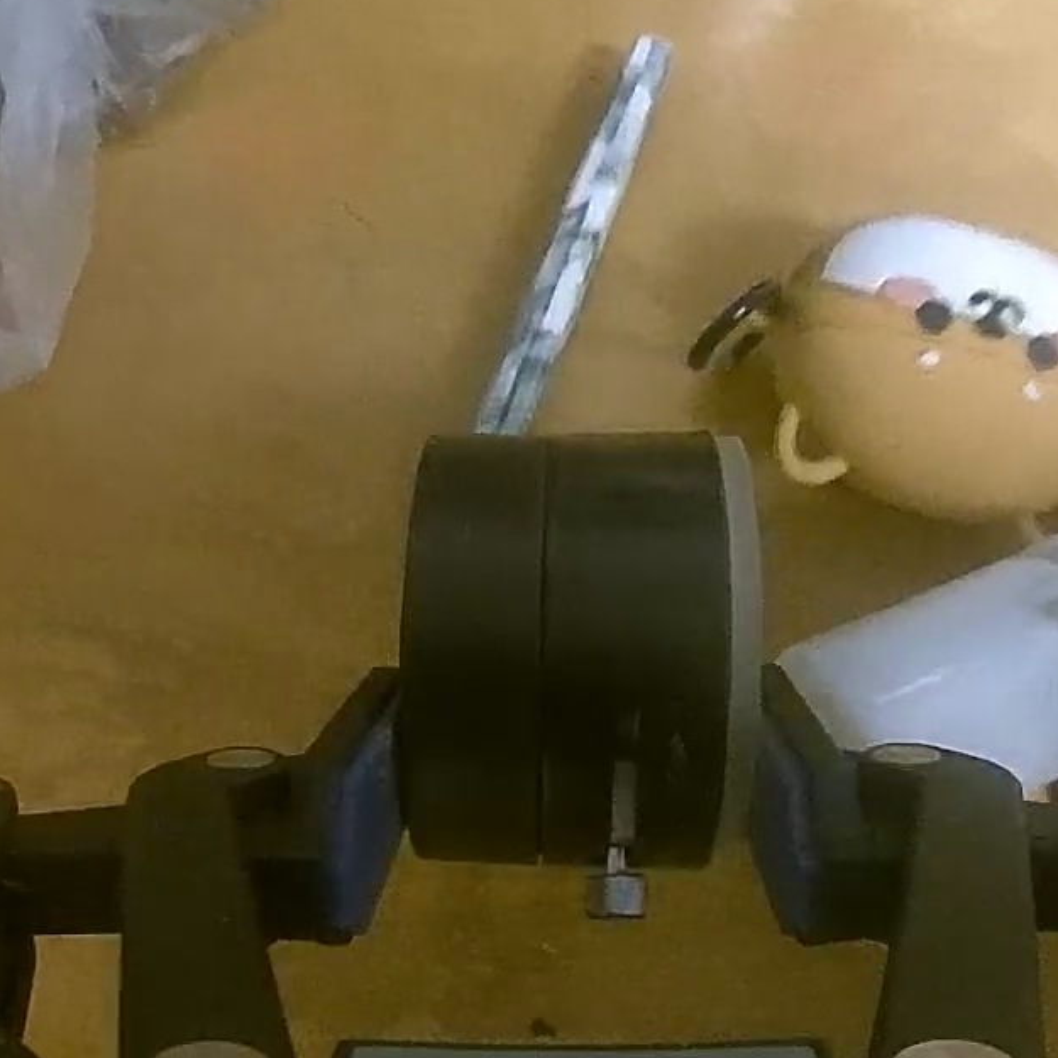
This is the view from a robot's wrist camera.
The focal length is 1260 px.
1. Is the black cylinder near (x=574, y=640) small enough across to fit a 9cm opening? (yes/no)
yes
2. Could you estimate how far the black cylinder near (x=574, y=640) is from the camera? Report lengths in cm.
I'd estimate 11.8cm.
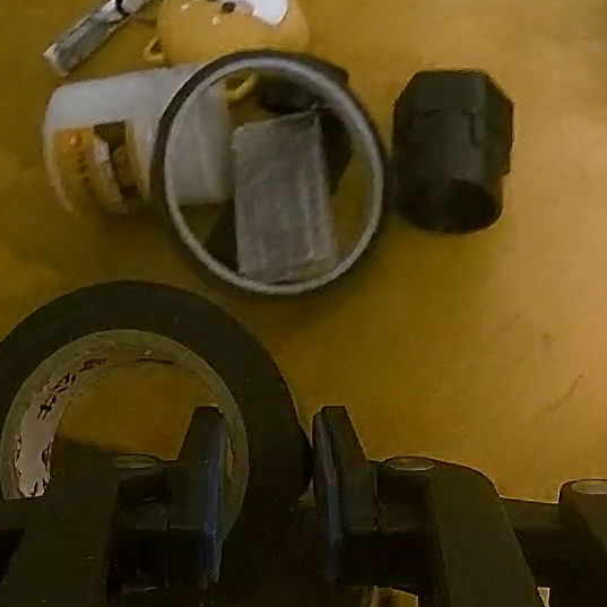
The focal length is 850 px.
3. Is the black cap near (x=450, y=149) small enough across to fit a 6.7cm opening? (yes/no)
yes
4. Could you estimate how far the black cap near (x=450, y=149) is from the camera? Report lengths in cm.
I'd estimate 28.7cm.
